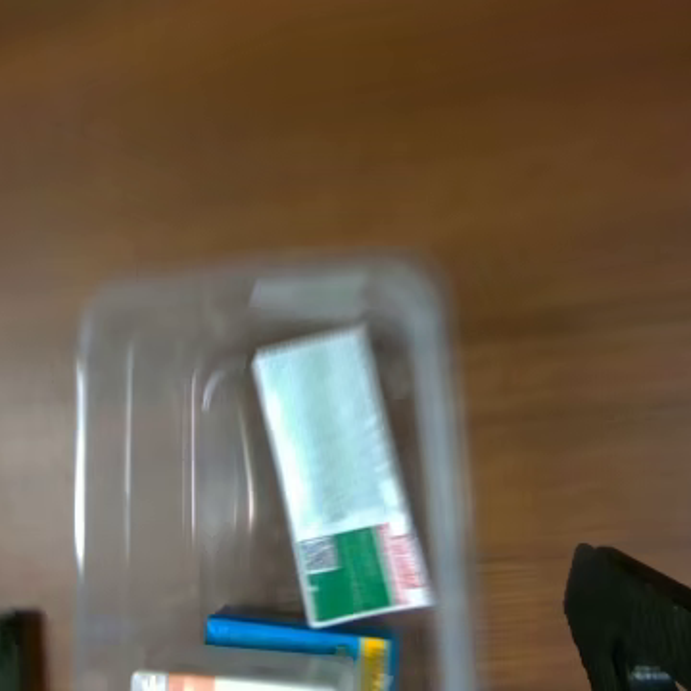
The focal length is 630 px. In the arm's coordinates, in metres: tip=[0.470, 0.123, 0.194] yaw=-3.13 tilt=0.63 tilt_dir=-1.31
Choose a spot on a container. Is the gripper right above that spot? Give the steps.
Container: pixel (183, 546)
Going straight down, the gripper lands at: (361, 500)
Offset right in the picture ≈ -0.090 m
Offset up in the picture ≈ -0.026 m
Picture right, in the arm's axes = (cos(yaw), sin(yaw)) = (cos(-3.13), sin(-3.13)) = (-1.000, -0.012)
Picture up, in the arm's axes = (-sin(yaw), cos(yaw)) = (0.012, -1.000)
Move = offset right × picture right + offset up × picture up = -0.090 × (-1.000, -0.012) + (-0.026) × (0.012, -1.000) = (0.090, 0.027) m
Goal = tip + move = (0.470, 0.123) + (0.090, 0.027) = (0.560, 0.150) m
Length of the move = √(0.090² + 0.027²) = 0.094 m
Lined up (within 0.02 m)? 0.094 ≥ 0.02, so no
